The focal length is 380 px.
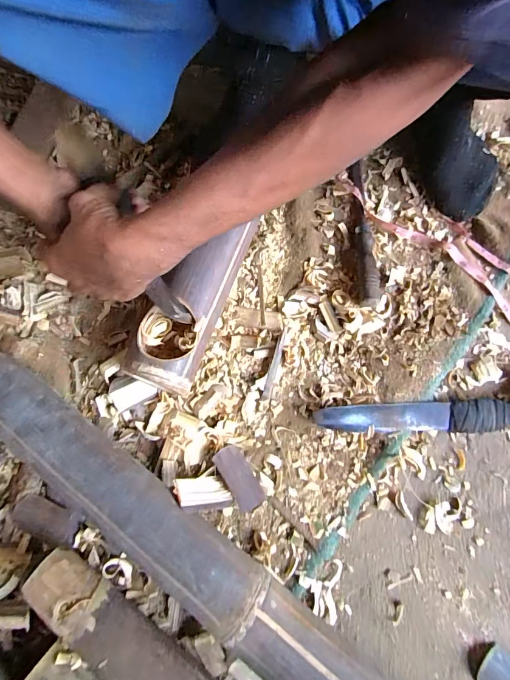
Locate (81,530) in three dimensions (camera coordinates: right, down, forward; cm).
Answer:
(-19.1, 20.5, 43.5)

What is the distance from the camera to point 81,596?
38.0 cm

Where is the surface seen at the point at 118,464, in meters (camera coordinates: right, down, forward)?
(-0.140, 0.125, 0.401)

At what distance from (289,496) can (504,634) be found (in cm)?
25.1

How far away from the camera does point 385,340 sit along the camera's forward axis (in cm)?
48.1

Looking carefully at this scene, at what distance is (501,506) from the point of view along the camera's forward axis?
447 millimetres

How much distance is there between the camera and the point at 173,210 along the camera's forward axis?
27.4 centimetres

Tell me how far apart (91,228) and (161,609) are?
39.9 centimetres

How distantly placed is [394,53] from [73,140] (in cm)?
31.3

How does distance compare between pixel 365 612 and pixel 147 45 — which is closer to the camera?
pixel 147 45

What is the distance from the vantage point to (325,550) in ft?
1.440

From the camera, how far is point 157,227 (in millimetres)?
277

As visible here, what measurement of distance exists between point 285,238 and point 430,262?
0.193 m

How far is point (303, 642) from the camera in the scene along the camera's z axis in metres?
0.364

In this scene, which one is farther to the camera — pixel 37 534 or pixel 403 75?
pixel 37 534

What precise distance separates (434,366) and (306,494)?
0.695ft

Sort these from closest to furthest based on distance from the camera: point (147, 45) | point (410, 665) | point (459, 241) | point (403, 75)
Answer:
point (403, 75) < point (147, 45) < point (410, 665) < point (459, 241)

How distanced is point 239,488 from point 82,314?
29.4 cm

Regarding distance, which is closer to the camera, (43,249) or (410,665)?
(43,249)

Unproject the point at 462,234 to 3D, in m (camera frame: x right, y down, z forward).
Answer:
(0.274, -0.142, 0.497)

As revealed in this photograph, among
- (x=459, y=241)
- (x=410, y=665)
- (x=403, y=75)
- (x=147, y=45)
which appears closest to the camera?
(x=403, y=75)

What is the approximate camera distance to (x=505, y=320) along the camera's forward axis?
48.1 cm

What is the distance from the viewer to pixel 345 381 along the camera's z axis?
47.2 cm
